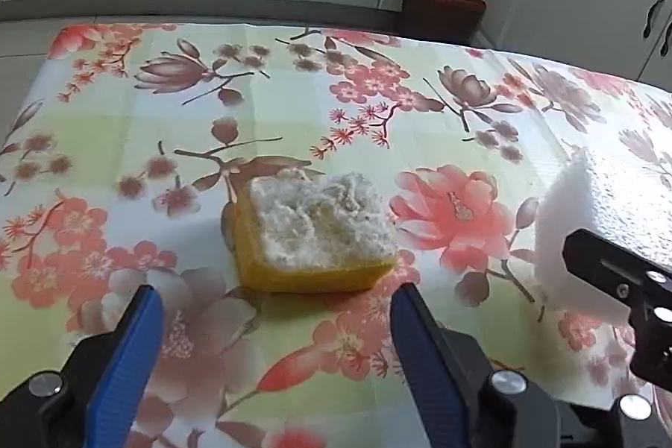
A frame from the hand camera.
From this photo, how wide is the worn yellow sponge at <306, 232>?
2.6 inches or so.
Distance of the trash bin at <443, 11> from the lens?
The depth is 52.9 inches.
